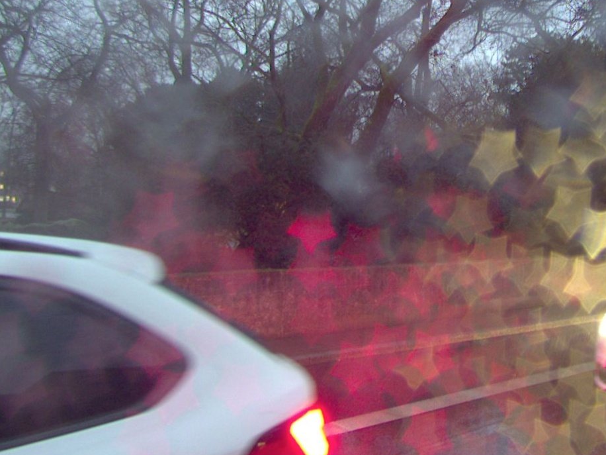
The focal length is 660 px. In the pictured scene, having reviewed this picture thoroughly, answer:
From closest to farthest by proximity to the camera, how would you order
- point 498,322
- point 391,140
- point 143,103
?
point 498,322 < point 391,140 < point 143,103

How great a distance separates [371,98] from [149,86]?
916 inches

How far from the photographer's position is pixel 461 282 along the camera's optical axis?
969cm

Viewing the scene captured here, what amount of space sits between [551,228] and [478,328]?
5.91 m

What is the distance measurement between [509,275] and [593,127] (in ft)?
17.2

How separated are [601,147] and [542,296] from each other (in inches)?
194

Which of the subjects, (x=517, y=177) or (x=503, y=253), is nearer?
(x=503, y=253)

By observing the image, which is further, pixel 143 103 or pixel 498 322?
pixel 143 103

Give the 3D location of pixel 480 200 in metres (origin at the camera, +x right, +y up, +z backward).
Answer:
(3.29, 0.48, -11.78)

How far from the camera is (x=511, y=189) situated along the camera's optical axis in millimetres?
12345

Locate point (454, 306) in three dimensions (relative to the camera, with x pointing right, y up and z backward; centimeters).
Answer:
(228, -113, -961)

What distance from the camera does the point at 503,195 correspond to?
1227 centimetres

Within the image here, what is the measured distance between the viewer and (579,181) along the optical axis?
554 inches

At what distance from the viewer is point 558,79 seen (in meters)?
14.9

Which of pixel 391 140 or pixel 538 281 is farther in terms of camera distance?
pixel 391 140

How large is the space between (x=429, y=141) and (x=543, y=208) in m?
11.2

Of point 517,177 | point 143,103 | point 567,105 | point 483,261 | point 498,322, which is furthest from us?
point 143,103

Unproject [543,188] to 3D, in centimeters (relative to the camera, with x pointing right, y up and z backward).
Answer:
(524, 81, -1375)

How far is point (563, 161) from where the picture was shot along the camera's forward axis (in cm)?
1383

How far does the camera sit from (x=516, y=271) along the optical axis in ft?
34.2

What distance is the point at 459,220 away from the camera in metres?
11.3

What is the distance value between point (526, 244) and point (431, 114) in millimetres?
11364

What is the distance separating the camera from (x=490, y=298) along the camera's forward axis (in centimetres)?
1010
